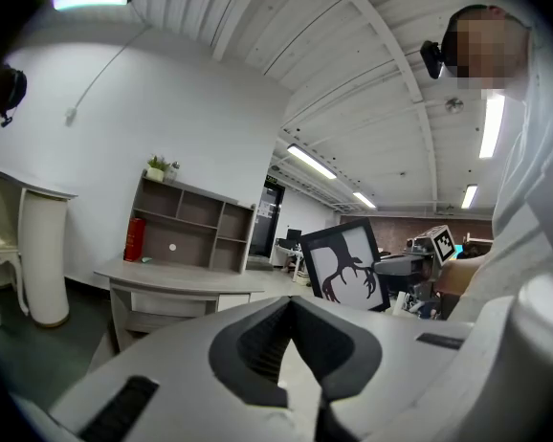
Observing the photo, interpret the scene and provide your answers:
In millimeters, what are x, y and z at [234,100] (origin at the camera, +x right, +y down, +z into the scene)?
(-416, -1187, 1172)

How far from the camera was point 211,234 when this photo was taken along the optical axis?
3.769 feet

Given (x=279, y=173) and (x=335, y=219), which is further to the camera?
(x=335, y=219)

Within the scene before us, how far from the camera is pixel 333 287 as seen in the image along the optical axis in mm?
251

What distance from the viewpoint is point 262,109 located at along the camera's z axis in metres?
1.35

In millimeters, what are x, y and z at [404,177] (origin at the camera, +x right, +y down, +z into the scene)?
(2878, -1022, 2547)

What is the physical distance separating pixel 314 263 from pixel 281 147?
3.02 metres

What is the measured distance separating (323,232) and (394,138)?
2675 millimetres

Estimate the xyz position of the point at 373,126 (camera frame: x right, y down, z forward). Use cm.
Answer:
(144.7, -144.5, 170.9)

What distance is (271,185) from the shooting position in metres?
4.17

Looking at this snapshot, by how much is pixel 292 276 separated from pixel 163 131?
420.3 cm

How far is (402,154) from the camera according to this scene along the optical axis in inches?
77.87

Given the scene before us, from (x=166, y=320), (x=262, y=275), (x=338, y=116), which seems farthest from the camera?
(x=262, y=275)

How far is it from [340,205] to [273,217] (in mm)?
2535

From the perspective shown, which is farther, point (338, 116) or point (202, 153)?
point (338, 116)

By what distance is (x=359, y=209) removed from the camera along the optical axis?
489.1 cm

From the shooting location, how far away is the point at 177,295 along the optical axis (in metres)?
0.65

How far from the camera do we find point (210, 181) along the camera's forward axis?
1.12 m

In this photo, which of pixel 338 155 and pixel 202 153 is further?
pixel 338 155

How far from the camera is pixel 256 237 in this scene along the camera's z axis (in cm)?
400.9

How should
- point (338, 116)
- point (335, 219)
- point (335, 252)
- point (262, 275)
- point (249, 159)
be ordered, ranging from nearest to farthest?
point (335, 252) → point (249, 159) → point (338, 116) → point (262, 275) → point (335, 219)

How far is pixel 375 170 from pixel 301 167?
68.05 inches

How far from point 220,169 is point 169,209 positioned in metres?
0.52
